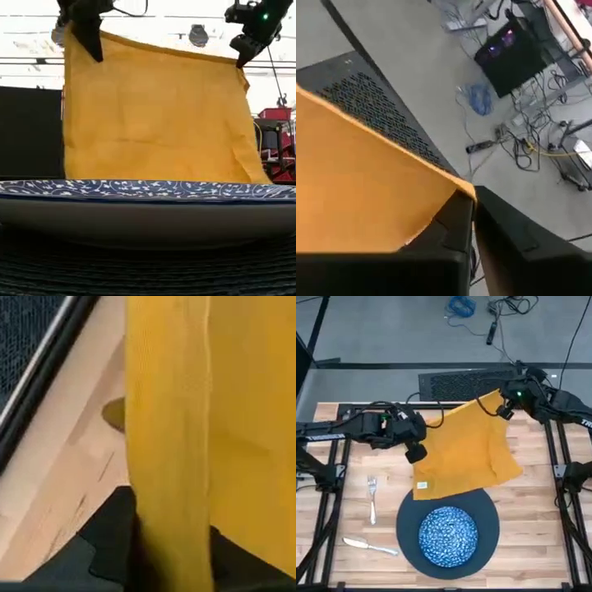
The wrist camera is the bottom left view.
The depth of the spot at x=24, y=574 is 38.5 cm.
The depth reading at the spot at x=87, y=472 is 39.0 cm.
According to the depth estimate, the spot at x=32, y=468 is 41.1 cm from the camera.
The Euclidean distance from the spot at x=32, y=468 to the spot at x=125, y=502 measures 34.0 cm.
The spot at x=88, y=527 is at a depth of 7.7 cm.
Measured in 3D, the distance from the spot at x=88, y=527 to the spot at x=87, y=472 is 31.8 cm.
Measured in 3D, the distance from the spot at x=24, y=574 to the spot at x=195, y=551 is 36.4 cm.
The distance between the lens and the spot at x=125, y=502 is 9.3 cm.
